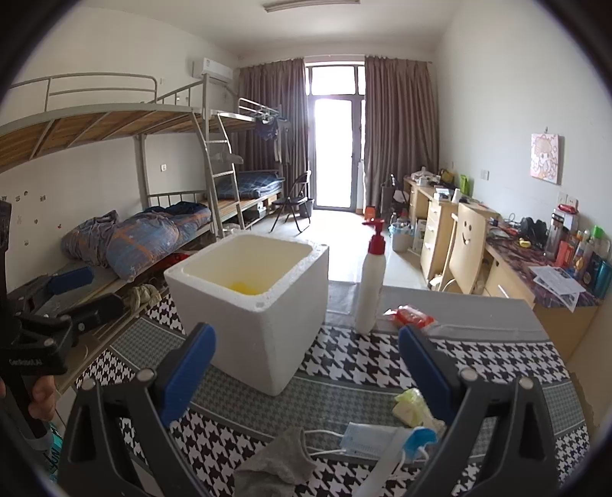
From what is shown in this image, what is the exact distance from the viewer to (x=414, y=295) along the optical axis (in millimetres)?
504

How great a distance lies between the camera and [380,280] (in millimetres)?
357

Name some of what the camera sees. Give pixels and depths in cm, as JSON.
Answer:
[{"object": "grey sock", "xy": [279, 459], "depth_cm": 19.1}, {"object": "pump bottle", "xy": [370, 283], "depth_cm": 36.0}, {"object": "houndstooth tablecloth", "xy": [344, 359], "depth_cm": 35.2}, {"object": "crumpled yellow-green cloth", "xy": [410, 407], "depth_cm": 23.9}, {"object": "red packet", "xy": [410, 317], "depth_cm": 40.1}, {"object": "blue face mask", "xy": [367, 444], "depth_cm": 21.0}]

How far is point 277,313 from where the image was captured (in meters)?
0.236

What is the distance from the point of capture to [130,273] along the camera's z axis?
3.530ft

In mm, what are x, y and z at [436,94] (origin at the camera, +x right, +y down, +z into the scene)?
(2063, -2644, 2583)

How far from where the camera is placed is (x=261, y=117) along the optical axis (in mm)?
2568

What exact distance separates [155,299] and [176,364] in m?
1.816

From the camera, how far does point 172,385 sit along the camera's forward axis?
63 millimetres

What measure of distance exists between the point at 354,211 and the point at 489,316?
370.0 centimetres

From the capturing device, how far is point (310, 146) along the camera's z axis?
3566 millimetres

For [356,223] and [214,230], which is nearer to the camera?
[214,230]

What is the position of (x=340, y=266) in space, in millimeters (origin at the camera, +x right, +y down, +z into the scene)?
(334, 53, 2265)

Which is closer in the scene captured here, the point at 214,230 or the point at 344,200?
the point at 214,230

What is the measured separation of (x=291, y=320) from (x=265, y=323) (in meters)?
0.058

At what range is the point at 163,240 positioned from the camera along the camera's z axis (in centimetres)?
128.0

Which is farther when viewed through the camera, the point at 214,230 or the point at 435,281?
the point at 214,230

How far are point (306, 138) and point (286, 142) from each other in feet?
1.078
